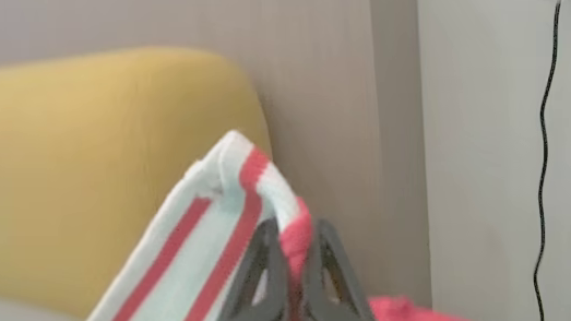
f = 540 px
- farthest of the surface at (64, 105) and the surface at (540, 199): surface at (540, 199)
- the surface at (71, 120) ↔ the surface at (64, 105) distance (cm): 3.6
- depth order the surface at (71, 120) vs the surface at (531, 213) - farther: surface at (531, 213)
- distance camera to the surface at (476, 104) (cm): 100.1
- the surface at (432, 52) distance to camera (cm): 101.9
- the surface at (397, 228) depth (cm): 92.4
